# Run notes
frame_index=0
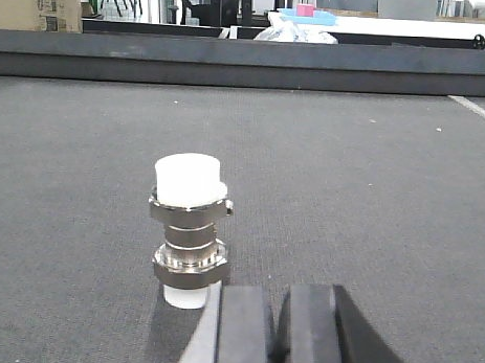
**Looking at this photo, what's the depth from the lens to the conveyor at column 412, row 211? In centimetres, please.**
About 48.0 cm.

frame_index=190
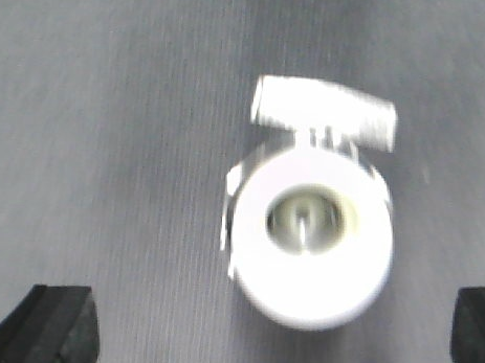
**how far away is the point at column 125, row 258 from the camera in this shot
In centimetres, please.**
About 24.1 cm.

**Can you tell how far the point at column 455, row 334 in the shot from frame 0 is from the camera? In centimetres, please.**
About 31.9 cm.

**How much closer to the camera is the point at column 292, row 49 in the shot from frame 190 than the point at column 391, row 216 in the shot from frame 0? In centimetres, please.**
24.0 cm.

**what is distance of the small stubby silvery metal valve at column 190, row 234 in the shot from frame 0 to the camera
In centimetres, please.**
About 38.0 cm.

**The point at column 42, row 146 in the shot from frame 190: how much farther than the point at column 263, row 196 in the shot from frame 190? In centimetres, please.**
About 4.4 cm.

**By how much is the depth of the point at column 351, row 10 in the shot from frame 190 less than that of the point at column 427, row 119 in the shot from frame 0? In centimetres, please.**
53.4 cm.

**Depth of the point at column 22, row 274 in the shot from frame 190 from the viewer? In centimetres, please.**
About 24.5 cm.

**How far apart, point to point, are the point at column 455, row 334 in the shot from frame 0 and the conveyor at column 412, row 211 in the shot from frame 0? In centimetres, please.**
About 17.7 cm.

